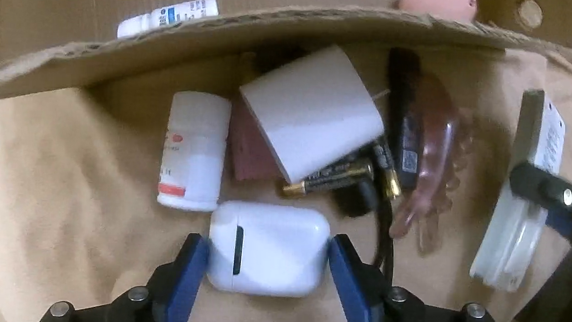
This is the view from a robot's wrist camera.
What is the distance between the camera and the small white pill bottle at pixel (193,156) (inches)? It's 4.6 inches away.
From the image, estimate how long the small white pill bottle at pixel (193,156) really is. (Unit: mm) Roughly 52 millimeters at its longest.
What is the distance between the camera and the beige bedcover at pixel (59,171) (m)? About 0.128 meters.
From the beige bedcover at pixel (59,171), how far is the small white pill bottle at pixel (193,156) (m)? Approximately 0.088 meters.
